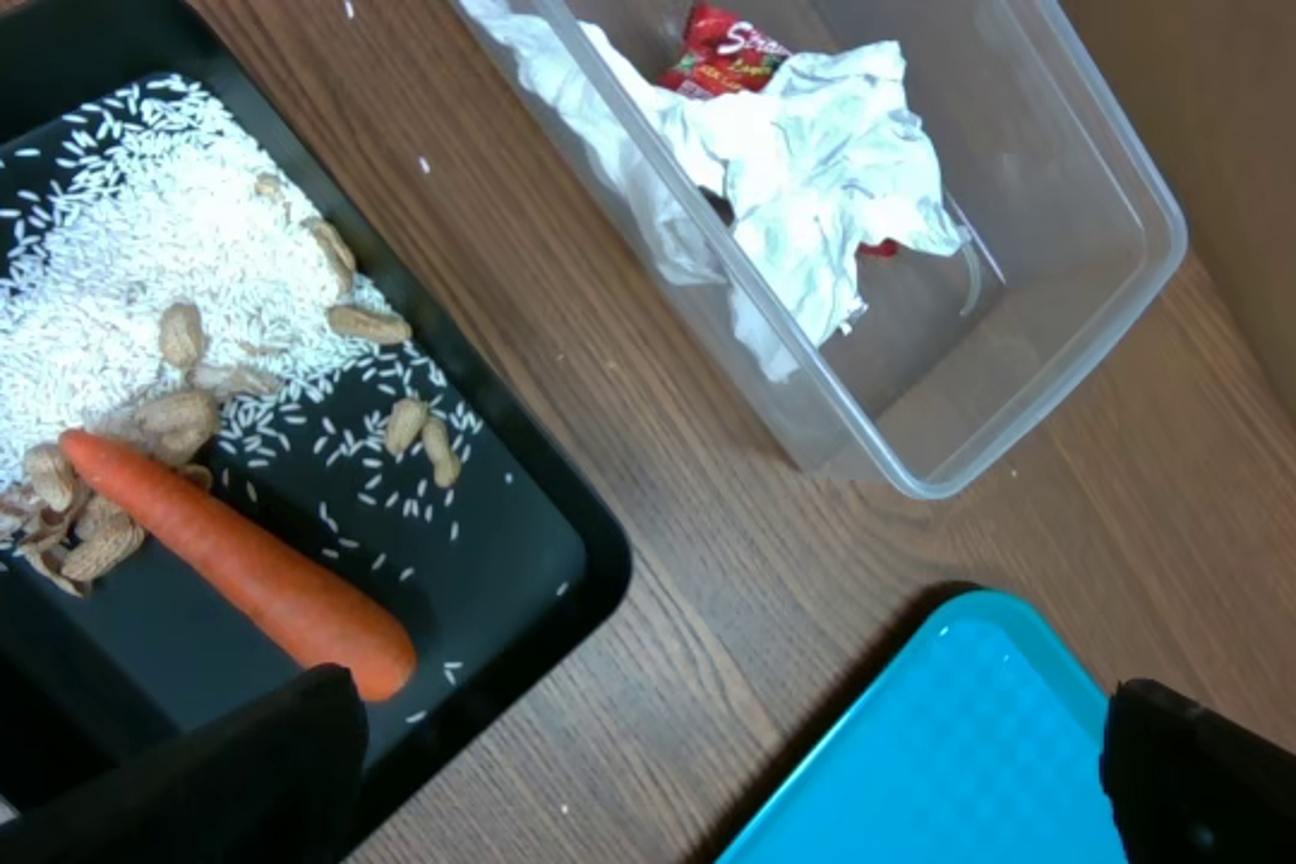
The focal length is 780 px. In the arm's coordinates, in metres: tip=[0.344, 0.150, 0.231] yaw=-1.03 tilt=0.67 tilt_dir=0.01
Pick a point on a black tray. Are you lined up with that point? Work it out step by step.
Black tray: at (106, 673)
Going straight down, the gripper lands at: (514, 577)
Error right in the image ≈ -0.135 m
Error up in the image ≈ -0.030 m
Image right, in the arm's axes = (cos(yaw), sin(yaw)) = (cos(-1.03), sin(-1.03)) = (0.515, -0.857)
Image up, in the arm's axes = (-sin(yaw), cos(yaw)) = (0.857, 0.515)
Move = error right * image right + error up * image up = -0.135 * (0.515, -0.857) + (-0.030) * (0.857, 0.515) = (-0.095, 0.100) m
Goal = tip + move = (0.344, 0.150) + (-0.095, 0.100) = (0.249, 0.250) m
Length of the move = sqrt((-0.095)^2 + 0.100^2) = 0.138 m
Lined up (within 0.02 m)? 0.138 >= 0.02, so no
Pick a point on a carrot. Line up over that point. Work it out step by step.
Carrot: at (320, 620)
Going straight down, the gripper lands at: (514, 577)
Error right in the image ≈ -0.067 m
Error up in the image ≈ -0.011 m
Image right, in the arm's axes = (cos(yaw), sin(yaw)) = (cos(-1.03), sin(-1.03)) = (0.515, -0.857)
Image up, in the arm's axes = (-sin(yaw), cos(yaw)) = (0.857, 0.515)
Move = error right * image right + error up * image up = -0.067 * (0.515, -0.857) + (-0.011) * (0.857, 0.515) = (-0.044, 0.052) m
Goal = tip + move = (0.344, 0.150) + (-0.044, 0.052) = (0.300, 0.202) m
Length of the move = sqrt((-0.044)^2 + 0.052^2) = 0.068 m
Lined up to begin with (within 0.02 m)? 0.068 >= 0.02, so no
